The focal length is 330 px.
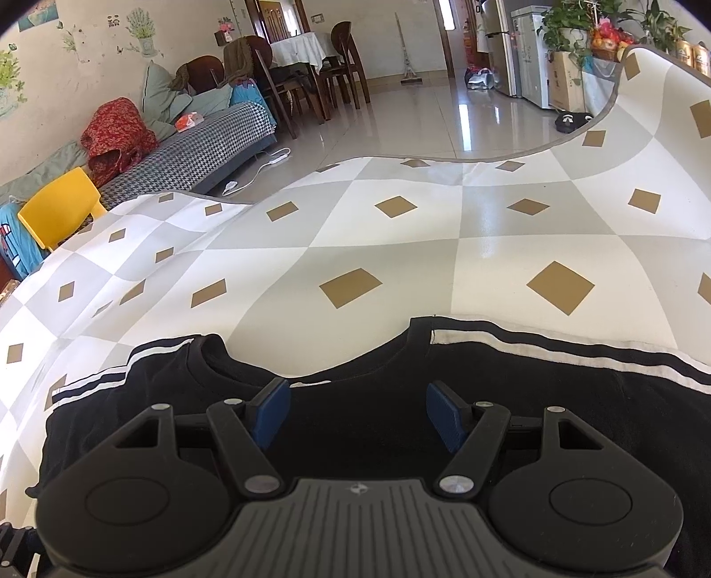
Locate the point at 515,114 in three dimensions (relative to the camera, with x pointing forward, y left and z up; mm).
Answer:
(1737, -1047, 1286)

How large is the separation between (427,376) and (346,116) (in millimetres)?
2641

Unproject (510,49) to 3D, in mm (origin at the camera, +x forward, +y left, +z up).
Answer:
(1725, -1156, 1963)

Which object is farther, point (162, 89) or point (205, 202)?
point (162, 89)

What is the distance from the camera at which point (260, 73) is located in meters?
1.713

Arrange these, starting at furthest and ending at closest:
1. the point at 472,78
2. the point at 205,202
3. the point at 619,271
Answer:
1. the point at 472,78
2. the point at 205,202
3. the point at 619,271

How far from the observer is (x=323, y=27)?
10.485 feet

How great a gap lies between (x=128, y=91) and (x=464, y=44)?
4.029 meters

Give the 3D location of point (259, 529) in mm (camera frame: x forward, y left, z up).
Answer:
(44, 16, -36)

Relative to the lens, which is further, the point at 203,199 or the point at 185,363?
the point at 203,199

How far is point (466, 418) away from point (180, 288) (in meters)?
0.389

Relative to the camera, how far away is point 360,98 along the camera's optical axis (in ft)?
8.863

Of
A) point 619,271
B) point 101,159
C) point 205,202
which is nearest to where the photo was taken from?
point 619,271

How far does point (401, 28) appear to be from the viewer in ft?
10.331

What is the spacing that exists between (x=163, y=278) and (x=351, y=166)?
1.237 feet

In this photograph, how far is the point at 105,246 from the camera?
600 mm

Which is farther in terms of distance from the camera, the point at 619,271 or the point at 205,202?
the point at 205,202

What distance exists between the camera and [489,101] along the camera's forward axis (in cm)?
214.0

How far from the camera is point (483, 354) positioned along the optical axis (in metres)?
0.188

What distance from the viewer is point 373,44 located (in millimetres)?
3317

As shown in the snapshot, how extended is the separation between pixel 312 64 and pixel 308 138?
688mm

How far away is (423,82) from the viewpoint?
335.4cm

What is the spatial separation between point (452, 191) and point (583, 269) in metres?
0.269
